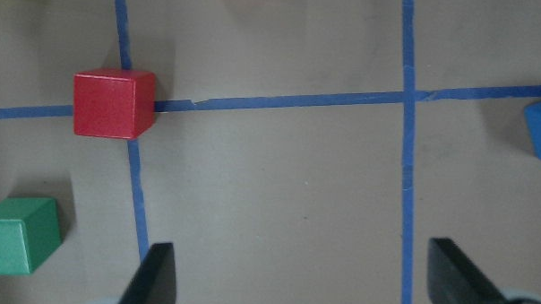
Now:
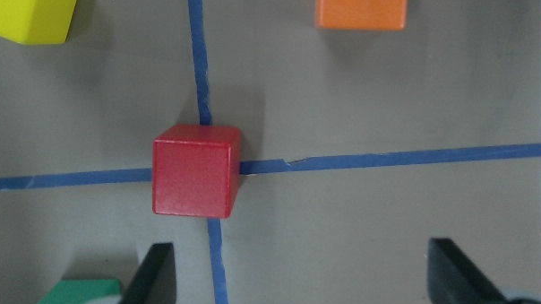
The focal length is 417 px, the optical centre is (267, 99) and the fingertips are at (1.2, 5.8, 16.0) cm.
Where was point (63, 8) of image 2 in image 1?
out of view
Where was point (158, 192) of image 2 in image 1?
[78, 118]
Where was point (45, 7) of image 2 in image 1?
out of view
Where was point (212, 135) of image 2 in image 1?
[126, 74]
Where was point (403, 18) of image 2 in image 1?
out of view
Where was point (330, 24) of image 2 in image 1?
out of view
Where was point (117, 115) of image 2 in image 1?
[53, 59]
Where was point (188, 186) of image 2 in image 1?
[102, 113]
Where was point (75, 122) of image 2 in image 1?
[18, 65]
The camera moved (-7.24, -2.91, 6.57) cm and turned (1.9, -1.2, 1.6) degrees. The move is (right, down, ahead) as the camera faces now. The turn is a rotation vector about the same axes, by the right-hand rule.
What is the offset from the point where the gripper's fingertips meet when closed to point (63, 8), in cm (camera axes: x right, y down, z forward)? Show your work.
Same point in image 1: out of view, so can't triangulate
Depth ≈ 27.8 cm
Right of the camera = (x - centre x) · depth / focal length = (63 - 267) · 27.8 / 417 = -13.6 cm
Down from the camera = (y - centre y) · depth / focal length = (8 - 99) · 27.8 / 417 = -6.1 cm
Offset = (right, down, depth) - fingertips = (-13.6, -6.1, 27.8) - (1.2, 5.8, 16.0) = (-14.8, -11.9, 11.8) cm
Between the fingers? no
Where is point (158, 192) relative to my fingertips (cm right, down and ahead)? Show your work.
Same point in image 1: (78, 118)
Lens distortion: small
With the camera's turn undone = (78, 118) rotated by (-1.9, 1.2, -1.6) degrees = (89, 137)
Parallax in x = 89 - 158 = -69 px
Pixels from centre = 89 - 267 = -178 px
Depth = (focal length · move right - pixels from centre · move ahead) / parallax = (417 · (-7.24) - (-178) · 6.57) / (-69) = (-3019.08 - (-1169.46)) / (-69) = -1849.62 / (-69) = 26.8 cm
Right of the camera = (x - centre x) · depth / focal length = (158 - 267) · 26.8 / 417 = -7.0 cm
Down from the camera = (y - centre y) · depth / focal length = (192 - 99) · 26.8 / 417 = 6.0 cm
Offset = (right, down, depth) - fingertips = (-7.0, 6.0, 26.8) - (1.2, 5.8, 16.0) = (-8.2, 0.2, 10.8) cm
Between the fingers? no
